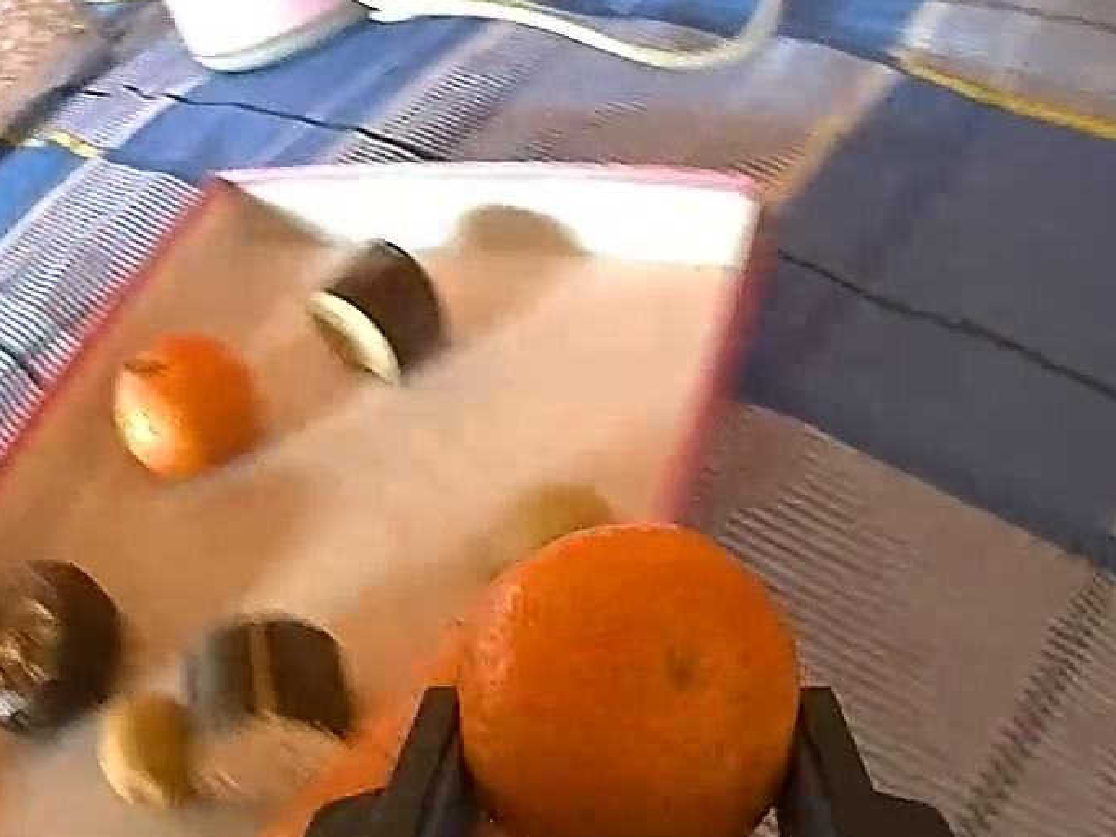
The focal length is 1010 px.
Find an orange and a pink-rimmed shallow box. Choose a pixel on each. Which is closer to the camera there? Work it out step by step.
Orange: at (633, 680), depth ≈ 10.2 cm
Pink-rimmed shallow box: at (597, 297), depth ≈ 27.7 cm
Compare the depths: 10.2 < 27.7
Answer: orange
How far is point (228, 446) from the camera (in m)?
0.256
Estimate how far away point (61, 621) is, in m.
0.210
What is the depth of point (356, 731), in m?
0.183
